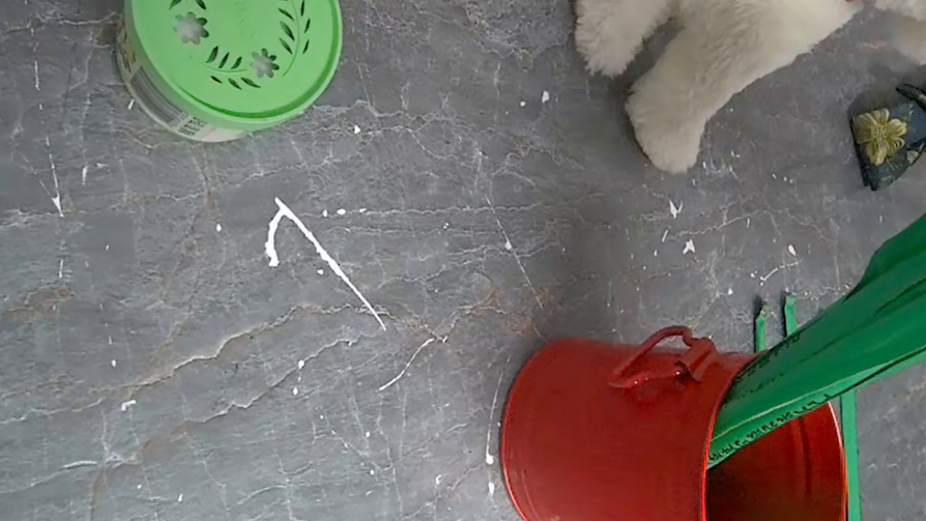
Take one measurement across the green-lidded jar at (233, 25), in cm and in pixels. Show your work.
Real size ≈ 6.9 cm
Endpoints: (122, 8), (342, 42)
Size in the image = √((342 - 122)² + (42 - 8)²) = 223 px
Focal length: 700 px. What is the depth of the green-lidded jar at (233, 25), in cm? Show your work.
Depth = focal length × real size / size in the image = 700 × 6.9 / 223 = 21.7 cm
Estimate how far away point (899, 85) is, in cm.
56.6
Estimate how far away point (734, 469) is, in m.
0.313
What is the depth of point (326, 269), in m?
0.284
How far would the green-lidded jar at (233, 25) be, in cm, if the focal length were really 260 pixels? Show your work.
Depth = focal length × real size / size in the image = 260 × 6.9 / 223 = 8.0 cm
